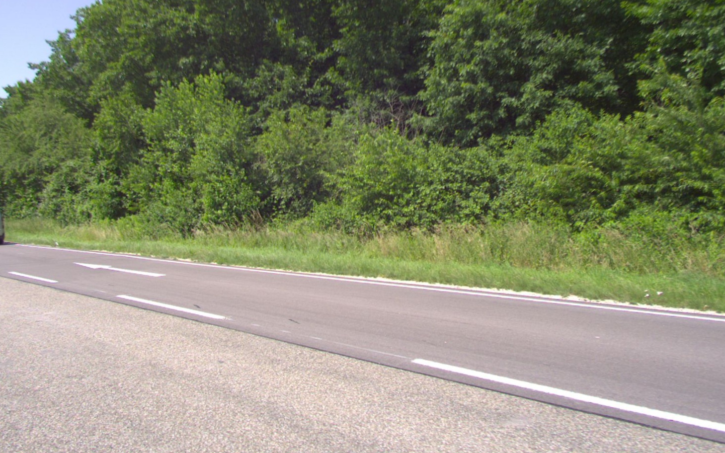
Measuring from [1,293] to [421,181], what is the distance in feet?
37.7

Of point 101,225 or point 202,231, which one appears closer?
point 202,231

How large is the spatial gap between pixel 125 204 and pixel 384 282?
70.7ft

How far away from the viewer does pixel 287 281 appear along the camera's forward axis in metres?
10.2

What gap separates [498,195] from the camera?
49.5 feet

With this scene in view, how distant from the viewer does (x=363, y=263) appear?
11.8m

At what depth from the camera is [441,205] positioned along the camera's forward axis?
577 inches

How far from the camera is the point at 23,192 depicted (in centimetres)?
3760

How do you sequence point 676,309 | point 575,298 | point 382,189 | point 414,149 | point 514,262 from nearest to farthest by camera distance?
point 676,309, point 575,298, point 514,262, point 382,189, point 414,149

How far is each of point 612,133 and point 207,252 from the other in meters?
12.3

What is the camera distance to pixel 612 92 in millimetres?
19930

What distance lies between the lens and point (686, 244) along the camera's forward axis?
37.2 feet

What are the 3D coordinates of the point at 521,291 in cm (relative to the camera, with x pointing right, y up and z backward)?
(273, -109, -891)

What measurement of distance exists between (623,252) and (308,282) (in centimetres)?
620

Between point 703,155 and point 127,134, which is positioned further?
point 127,134

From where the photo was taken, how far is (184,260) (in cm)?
1543

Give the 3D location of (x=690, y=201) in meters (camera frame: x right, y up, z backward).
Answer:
(7.53, 0.57, -12.18)

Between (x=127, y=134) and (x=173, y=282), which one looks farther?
(x=127, y=134)

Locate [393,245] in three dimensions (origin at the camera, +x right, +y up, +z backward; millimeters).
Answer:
(808, -487, -13299)

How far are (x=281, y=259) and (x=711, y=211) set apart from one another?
1025 centimetres

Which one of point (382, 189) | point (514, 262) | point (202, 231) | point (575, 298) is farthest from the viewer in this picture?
point (202, 231)

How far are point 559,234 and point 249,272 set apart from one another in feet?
23.4

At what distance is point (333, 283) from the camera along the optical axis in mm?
9975
